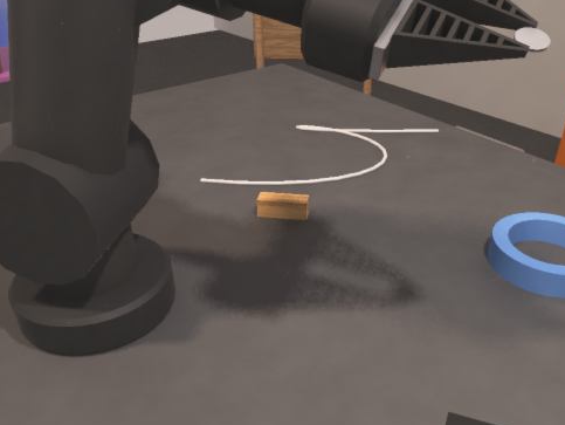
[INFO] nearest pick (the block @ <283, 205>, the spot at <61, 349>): The spot at <61, 349>
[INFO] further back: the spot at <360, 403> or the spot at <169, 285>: The spot at <169, 285>
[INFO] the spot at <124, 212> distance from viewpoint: 39.5 cm
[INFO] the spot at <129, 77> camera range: 35.3 cm
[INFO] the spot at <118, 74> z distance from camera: 34.0 cm
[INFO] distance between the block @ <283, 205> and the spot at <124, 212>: 21.0 cm
